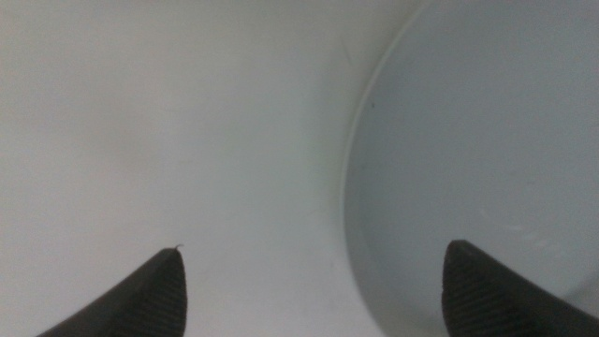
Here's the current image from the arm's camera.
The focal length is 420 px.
depth to the point at [179, 168]	0.152 m
depth diff the point at [394, 319] - the point at [117, 35]	0.053 m
the point at [78, 285] depth estimate	0.152 m
viewer distance to the point at [131, 66]	0.141 m
viewer distance to the point at [110, 119]	0.143 m
the point at [183, 162] camera distance	0.152 m
